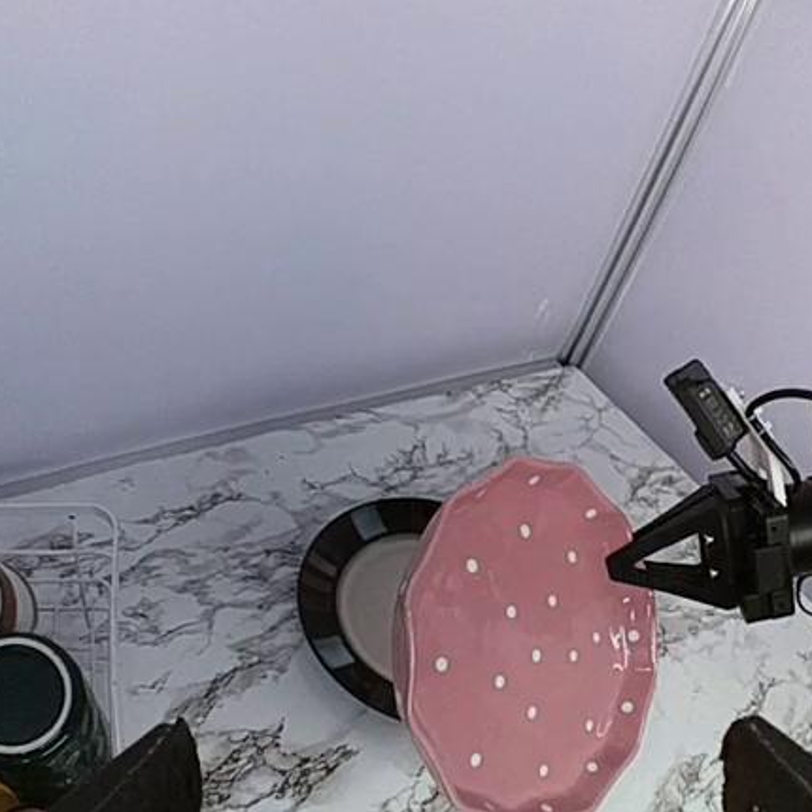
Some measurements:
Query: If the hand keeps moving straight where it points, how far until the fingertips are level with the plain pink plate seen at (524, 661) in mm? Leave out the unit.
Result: 182
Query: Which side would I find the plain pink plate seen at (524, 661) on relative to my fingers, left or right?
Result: right
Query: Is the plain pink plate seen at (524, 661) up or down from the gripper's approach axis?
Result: down
